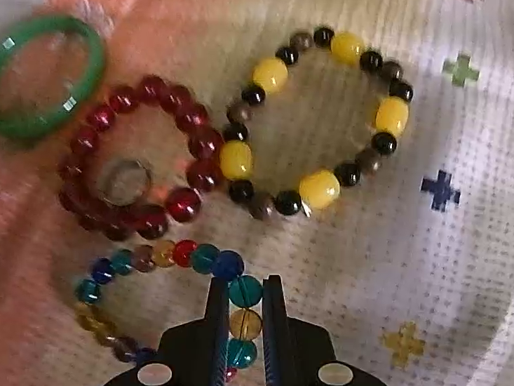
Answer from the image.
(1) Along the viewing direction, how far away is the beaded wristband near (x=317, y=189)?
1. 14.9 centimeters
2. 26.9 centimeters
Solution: 1.
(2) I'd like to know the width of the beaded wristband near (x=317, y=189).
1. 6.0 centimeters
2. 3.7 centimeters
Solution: 1.
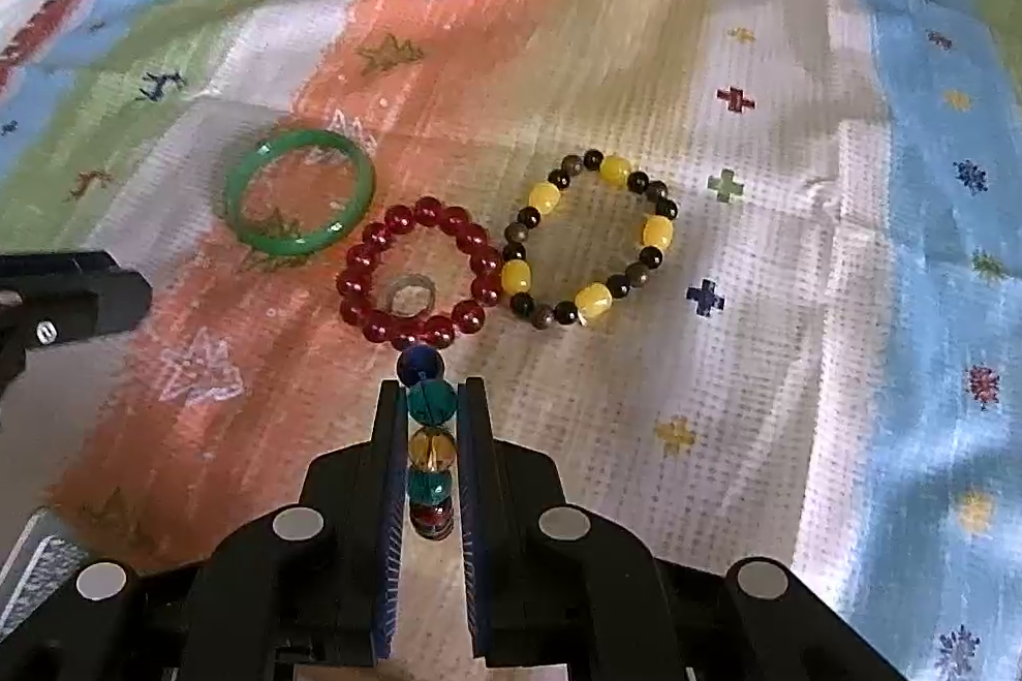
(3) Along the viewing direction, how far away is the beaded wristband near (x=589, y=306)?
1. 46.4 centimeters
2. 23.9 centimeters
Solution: 2.
